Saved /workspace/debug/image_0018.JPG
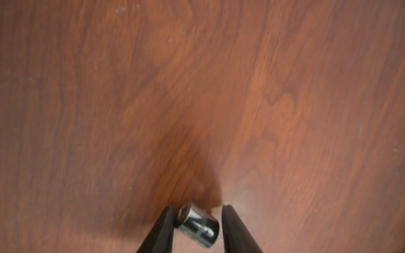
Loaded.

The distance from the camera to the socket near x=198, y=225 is 3 inches.
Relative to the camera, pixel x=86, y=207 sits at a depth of 3 inches.
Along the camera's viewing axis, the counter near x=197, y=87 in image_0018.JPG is 3 inches out.
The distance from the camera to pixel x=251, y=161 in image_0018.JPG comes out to 4 inches.
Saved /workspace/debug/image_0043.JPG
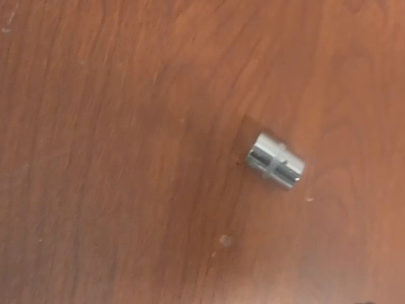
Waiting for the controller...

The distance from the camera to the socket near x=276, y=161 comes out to 6 inches.
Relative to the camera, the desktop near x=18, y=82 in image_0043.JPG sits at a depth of 6 inches.
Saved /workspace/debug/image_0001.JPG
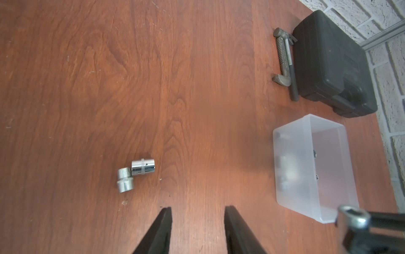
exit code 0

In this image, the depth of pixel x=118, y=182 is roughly 6 inches.
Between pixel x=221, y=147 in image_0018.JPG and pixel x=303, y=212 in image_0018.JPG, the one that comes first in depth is pixel x=221, y=147 in image_0018.JPG.
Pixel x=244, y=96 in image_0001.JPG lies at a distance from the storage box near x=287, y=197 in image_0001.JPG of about 7 inches.
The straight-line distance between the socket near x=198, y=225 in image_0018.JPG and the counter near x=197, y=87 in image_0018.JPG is 3 inches.
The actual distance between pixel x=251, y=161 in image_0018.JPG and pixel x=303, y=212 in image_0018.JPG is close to 3 inches.
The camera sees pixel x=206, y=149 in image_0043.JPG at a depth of 6 inches.
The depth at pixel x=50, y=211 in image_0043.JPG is 6 inches.
